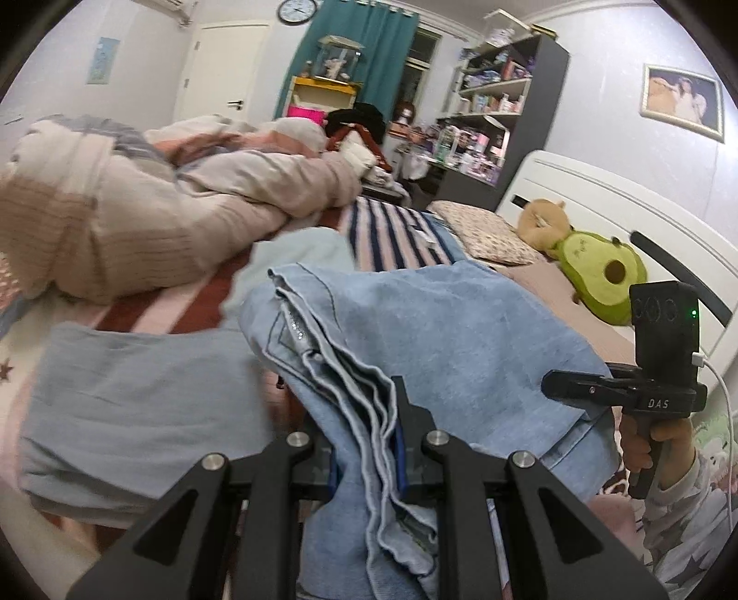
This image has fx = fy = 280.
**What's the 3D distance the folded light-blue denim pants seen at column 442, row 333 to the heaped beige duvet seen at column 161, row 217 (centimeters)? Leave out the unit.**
42.4

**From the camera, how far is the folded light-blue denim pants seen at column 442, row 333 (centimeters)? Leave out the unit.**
15.5

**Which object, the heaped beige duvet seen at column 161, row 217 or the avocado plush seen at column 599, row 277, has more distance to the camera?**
avocado plush

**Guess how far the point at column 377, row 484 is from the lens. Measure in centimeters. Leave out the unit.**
7.5

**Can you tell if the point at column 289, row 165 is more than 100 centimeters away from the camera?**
no

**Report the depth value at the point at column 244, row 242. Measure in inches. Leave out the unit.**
22.1

